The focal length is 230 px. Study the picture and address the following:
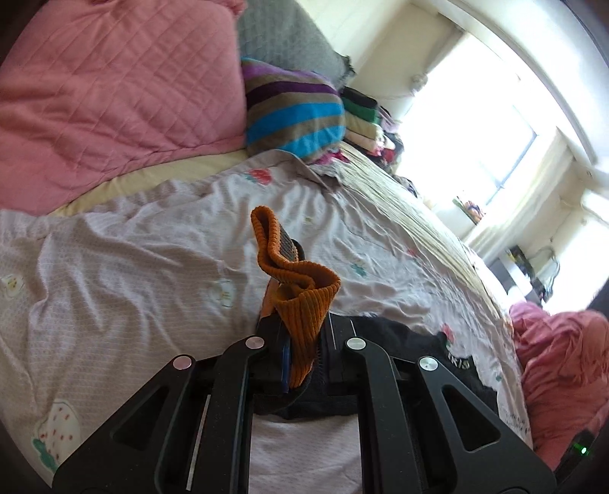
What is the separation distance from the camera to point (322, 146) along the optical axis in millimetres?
687

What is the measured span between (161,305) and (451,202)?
3.075 m

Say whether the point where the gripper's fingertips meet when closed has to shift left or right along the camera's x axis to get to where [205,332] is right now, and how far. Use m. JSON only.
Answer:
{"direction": "left", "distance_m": 0.090}

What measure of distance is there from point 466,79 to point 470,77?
73 millimetres

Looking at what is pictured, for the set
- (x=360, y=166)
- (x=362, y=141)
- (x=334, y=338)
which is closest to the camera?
(x=334, y=338)

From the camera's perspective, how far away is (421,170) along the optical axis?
249.4 cm

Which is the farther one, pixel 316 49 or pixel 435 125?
pixel 435 125

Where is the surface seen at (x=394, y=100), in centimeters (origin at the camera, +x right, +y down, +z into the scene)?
(103.4, -162.6, 219.4)

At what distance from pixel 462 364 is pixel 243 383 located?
51.0 centimetres

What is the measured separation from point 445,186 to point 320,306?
3.052 meters

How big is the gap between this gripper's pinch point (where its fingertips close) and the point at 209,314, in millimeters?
124

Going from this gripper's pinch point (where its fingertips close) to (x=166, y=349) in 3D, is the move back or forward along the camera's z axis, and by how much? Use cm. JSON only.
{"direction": "forward", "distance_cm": 2.7}

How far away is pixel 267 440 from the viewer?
13.6cm

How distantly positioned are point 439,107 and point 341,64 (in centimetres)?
155.0

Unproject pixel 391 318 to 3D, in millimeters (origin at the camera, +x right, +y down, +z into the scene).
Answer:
(146, 126, 356)

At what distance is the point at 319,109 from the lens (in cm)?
65.9

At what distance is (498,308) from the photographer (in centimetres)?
87.7

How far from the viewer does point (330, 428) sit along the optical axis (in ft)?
0.551

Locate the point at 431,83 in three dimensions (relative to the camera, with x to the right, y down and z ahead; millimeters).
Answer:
(1485, -1847, 1960)

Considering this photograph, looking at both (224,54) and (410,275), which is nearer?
(224,54)

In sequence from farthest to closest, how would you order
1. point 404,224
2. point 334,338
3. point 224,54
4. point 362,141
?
point 362,141 > point 404,224 > point 224,54 > point 334,338

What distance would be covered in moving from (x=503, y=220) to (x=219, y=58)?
3.283 metres

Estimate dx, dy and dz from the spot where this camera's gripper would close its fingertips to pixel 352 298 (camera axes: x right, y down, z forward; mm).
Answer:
(75, 52, 222)

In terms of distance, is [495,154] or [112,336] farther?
[495,154]

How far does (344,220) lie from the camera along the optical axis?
0.534 metres

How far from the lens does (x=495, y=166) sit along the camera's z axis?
2.154 meters

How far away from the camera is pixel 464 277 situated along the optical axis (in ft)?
2.861
